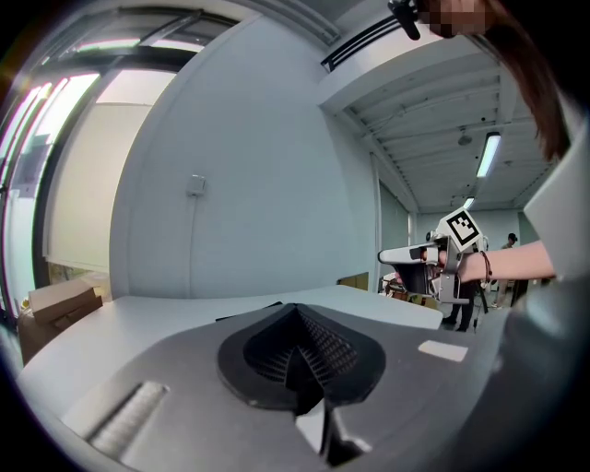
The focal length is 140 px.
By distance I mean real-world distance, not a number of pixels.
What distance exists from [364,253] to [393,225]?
1890 mm

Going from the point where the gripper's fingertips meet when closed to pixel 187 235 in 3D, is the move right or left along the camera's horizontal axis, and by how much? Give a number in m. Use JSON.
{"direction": "left", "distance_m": 0.490}

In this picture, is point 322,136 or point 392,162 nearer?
point 322,136

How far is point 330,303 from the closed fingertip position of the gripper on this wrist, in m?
0.533

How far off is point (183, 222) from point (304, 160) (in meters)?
0.868

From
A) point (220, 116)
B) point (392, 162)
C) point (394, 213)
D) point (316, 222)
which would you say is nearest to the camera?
point (220, 116)

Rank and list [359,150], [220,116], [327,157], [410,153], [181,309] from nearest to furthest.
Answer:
[181,309] < [220,116] < [327,157] < [359,150] < [410,153]

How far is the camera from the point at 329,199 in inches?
43.49

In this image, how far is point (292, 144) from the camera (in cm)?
89.4

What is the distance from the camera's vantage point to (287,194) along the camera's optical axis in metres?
0.860

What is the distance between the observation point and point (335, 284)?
3.693 ft

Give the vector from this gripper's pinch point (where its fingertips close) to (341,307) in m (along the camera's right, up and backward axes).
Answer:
(0.185, -0.249, -0.410)

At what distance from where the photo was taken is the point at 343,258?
3.941ft

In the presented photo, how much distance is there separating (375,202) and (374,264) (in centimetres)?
82.3

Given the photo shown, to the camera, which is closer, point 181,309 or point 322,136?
point 181,309

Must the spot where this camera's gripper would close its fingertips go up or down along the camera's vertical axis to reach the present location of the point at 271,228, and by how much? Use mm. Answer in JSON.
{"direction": "up", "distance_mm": 90}

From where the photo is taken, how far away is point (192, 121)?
0.508 m

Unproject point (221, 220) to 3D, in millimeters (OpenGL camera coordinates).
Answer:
(-357, 67, -630)

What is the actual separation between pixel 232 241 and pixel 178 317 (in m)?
0.412

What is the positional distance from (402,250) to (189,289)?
774mm

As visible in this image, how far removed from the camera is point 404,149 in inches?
68.54

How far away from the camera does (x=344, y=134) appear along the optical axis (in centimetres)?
133.5

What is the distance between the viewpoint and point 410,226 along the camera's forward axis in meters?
3.580

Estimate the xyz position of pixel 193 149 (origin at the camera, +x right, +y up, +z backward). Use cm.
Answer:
(-50.3, 42.0, -53.2)

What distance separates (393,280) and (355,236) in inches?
56.27

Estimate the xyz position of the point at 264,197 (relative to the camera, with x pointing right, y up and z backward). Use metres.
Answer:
(-0.175, 0.210, -0.767)

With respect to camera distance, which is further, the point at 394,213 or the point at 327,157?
the point at 394,213
